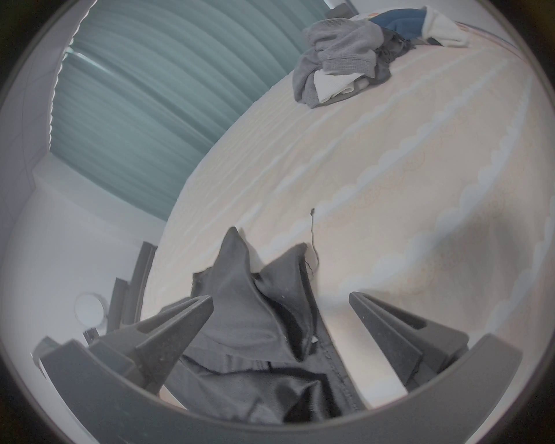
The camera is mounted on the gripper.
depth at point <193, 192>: 72.6 cm
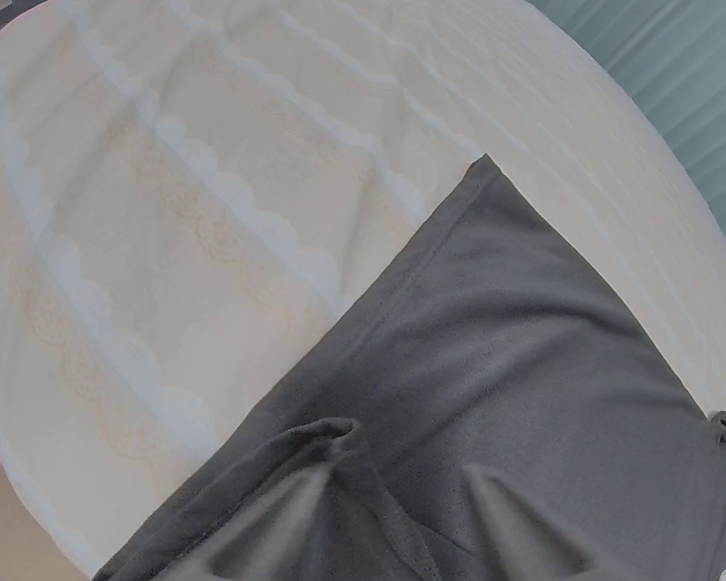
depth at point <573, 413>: 14.5 cm
